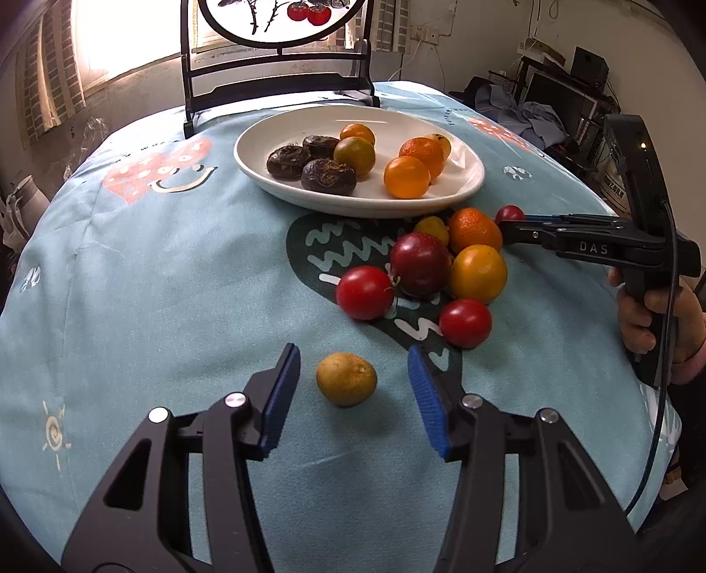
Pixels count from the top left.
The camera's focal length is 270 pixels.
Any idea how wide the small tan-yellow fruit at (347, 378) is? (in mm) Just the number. 25
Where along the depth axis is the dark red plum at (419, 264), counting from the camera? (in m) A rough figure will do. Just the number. 0.15
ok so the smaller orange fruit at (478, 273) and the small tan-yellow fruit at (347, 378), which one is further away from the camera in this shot smaller orange fruit
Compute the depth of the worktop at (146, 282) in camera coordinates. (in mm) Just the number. 150
